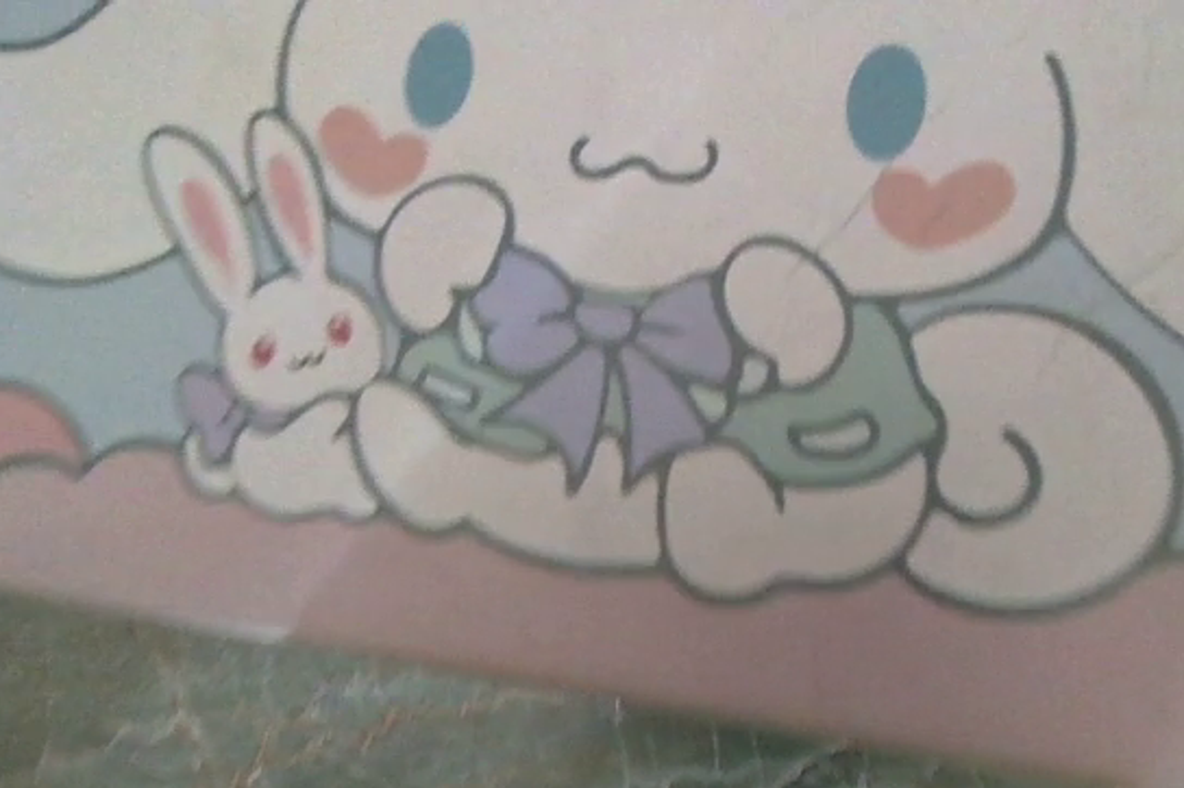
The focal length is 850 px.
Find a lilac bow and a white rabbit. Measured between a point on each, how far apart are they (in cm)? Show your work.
Lilac bow: at (556, 338), depth ≈ 6.4 cm
White rabbit: at (299, 336), depth ≈ 6.7 cm
Offset across the image ≈ 2.1 cm
Depth offset = 6.7 − 6.4 = 0.3 cm
Straight-line distance = √(offset across the image² + depth offset²) = √(2.1² + 0.3²) = 2.1 cm
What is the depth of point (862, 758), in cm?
13.1
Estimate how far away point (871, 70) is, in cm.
6.1
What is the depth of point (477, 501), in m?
0.064
